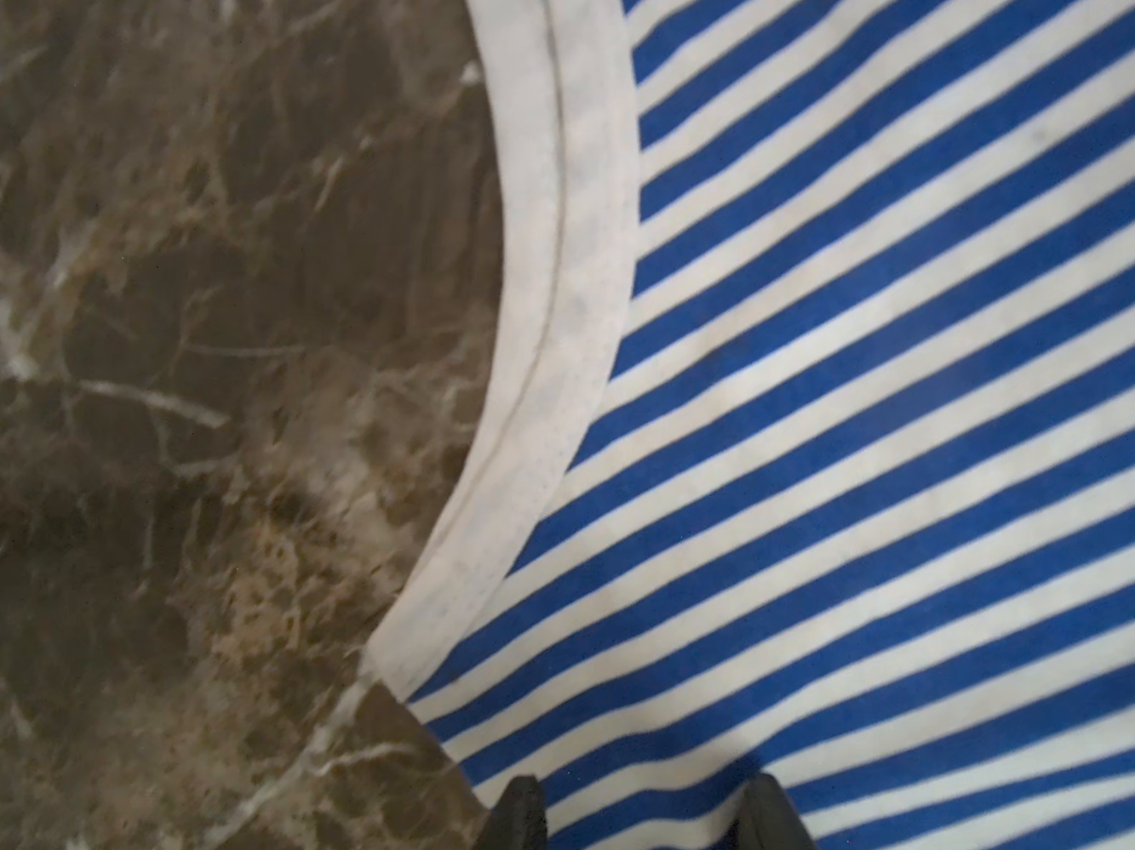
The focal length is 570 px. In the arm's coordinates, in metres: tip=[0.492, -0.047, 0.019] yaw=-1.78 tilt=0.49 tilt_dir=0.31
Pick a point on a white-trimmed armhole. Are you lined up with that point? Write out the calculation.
White-trimmed armhole: at (557, 237)
Going straight down, the gripper lands at: (649, 785)
Gap right in the picture ~ -0.016 m
Gap up in the picture ~ 0.089 m
Picture right, in the arm's axes = (cos(yaw), sin(yaw)) = (cos(-1.78), sin(-1.78)) = (-0.208, -0.978)
Picture up, in the arm's axes = (-sin(yaw), cos(yaw)) = (0.978, -0.208)
Move = gap right * picture right + gap up * picture up = -0.016 * (-0.208, -0.978) + 0.089 * (0.978, -0.208) = (0.090, -0.003) m
Goal = tip + move = (0.492, -0.047) + (0.090, -0.003) = (0.582, -0.050) m
Length of the move = sqrt(0.090**2 + (-0.003)**2) = 0.090 m
Lined up (within 0.02 m)? 0.090 >= 0.02, so no
